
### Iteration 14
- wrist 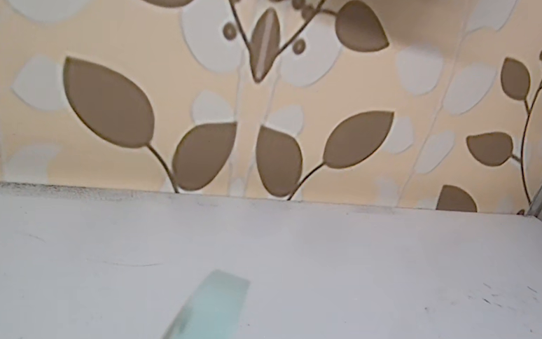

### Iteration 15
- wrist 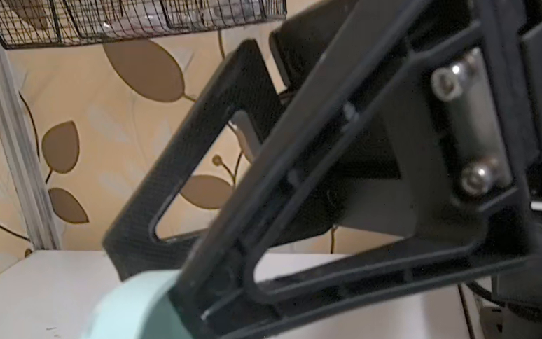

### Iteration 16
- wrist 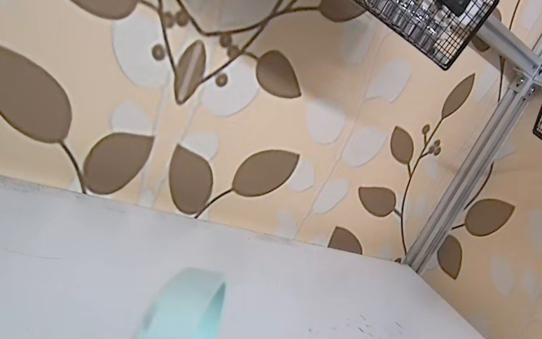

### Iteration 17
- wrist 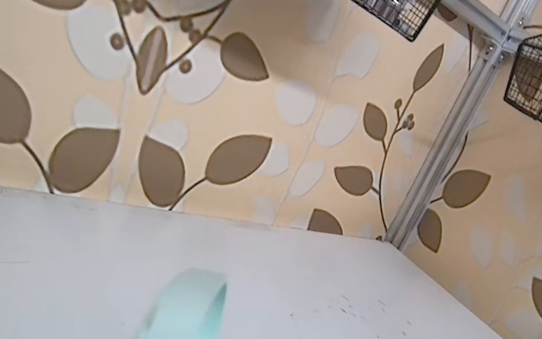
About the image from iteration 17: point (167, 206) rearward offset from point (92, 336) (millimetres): 321
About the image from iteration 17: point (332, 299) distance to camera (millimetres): 610
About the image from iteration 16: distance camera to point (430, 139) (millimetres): 874
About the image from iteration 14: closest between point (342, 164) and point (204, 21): point (204, 21)
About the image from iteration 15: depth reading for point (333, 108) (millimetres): 88
